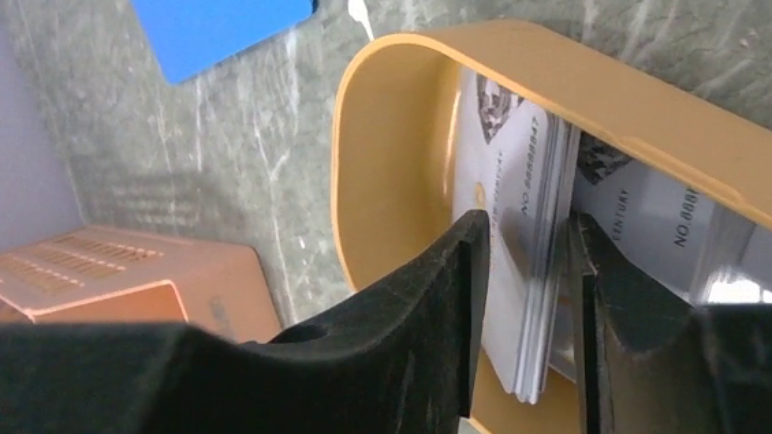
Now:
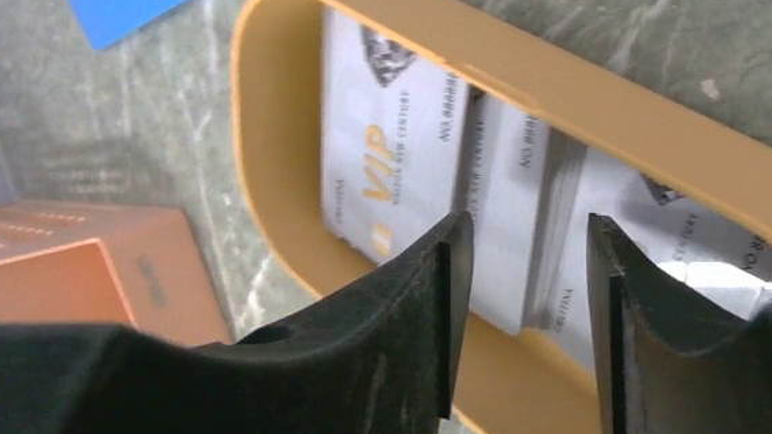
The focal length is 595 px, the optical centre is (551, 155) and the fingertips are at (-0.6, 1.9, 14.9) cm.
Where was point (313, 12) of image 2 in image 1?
[434, 66]
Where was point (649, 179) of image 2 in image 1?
out of view
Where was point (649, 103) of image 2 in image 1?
out of view
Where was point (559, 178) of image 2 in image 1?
[719, 258]
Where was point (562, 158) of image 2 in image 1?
[725, 238]
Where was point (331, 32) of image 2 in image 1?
[453, 87]
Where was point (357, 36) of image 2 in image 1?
[474, 90]
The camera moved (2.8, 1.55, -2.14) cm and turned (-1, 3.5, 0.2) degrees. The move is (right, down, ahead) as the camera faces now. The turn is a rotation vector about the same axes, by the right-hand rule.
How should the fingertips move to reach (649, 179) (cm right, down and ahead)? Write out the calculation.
Same point in image 1: out of view, so can't triangulate
Estimated depth ~ 14.9 cm
Right of the camera = (x - centre x) * depth / focal length = (649 - 551) * 14.9 / 595 = 2.5 cm
Down from the camera = (y - centre y) * depth / focal length = (179 - 155) * 14.9 / 595 = 0.6 cm
Offset = (right, down, depth) - fingertips = (2.5, 0.6, 14.9) - (-0.6, 1.9, 14.9) = (3.1, -1.3, 0.0) cm
Is that point where the fingertips would close? maybe
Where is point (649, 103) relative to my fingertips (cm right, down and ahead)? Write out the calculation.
Same point in image 1: out of view, so can't triangulate
Estimated depth ~ 13.6 cm
Right of the camera = (x - centre x) * depth / focal length = (649 - 551) * 13.6 / 595 = 2.2 cm
Down from the camera = (y - centre y) * depth / focal length = (103 - 155) * 13.6 / 595 = -1.2 cm
Offset = (right, down, depth) - fingertips = (2.2, -1.2, 13.6) - (-0.6, 1.9, 14.9) = (2.8, -3.1, -1.3) cm
Is that point where the fingertips would close? no
